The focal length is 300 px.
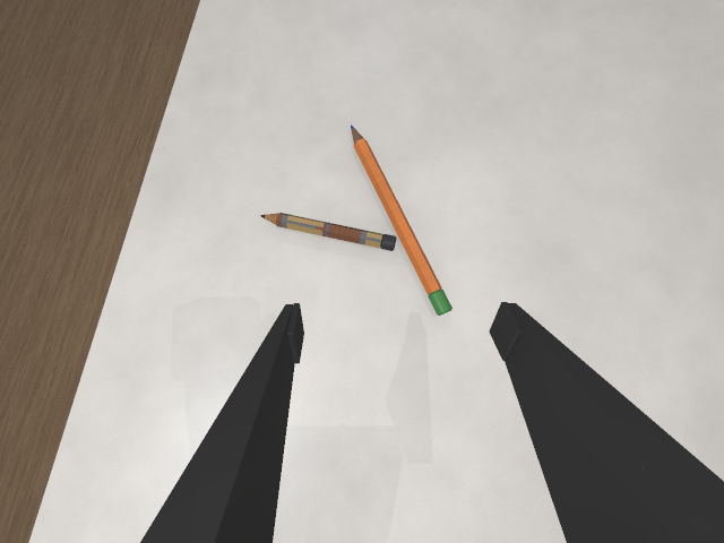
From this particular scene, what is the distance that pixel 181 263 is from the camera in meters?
0.193

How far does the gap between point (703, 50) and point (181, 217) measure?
0.383 metres

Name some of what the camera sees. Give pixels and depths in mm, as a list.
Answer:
- pencil (402, 225): 183 mm

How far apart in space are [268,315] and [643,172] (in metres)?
0.259

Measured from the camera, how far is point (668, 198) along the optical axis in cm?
19.1

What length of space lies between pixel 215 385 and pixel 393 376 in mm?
105

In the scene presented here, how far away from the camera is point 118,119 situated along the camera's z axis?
115.7 cm

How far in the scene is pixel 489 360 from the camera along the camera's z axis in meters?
0.174

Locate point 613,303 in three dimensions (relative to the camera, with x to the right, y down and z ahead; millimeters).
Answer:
(151, 19, 178)

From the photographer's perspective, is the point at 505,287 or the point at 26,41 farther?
the point at 26,41

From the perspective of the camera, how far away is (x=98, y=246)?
105.3 centimetres

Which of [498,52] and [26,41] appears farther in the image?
[26,41]

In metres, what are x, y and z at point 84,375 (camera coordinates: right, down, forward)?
(-0.168, 0.063, 0.180)

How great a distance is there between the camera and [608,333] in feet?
0.575

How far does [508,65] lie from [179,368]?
0.301 metres

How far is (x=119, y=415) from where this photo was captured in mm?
175

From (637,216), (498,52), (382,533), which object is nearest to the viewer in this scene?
(382,533)

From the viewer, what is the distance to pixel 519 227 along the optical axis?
0.623 feet
